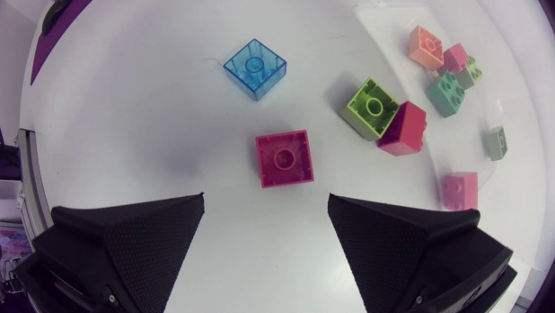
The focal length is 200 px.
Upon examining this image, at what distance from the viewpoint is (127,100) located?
0.148 meters

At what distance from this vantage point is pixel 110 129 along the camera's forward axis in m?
0.146

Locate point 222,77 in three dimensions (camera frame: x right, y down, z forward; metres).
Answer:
(-0.043, -0.062, 0.149)

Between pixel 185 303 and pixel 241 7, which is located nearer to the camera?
pixel 185 303

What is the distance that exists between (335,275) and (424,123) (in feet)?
0.430

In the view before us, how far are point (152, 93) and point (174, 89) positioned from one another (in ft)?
0.078

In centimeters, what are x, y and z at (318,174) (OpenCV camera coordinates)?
(2.9, 1.3, 14.4)

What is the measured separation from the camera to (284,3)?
0.510ft

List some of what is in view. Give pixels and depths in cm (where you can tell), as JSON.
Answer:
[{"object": "lime brick", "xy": [369, 105], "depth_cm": 13.5}, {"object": "clear blue brick", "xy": [255, 68]}, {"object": "dark red brick", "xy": [402, 128], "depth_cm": 11.5}]

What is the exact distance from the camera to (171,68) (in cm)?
15.0

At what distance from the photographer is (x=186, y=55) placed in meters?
0.151

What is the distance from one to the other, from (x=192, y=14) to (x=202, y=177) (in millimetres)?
160

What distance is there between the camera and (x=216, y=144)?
5.72 inches

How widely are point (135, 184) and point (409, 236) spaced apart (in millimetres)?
185

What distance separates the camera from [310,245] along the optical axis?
14.0 centimetres

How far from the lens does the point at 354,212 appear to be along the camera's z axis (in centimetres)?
8.0
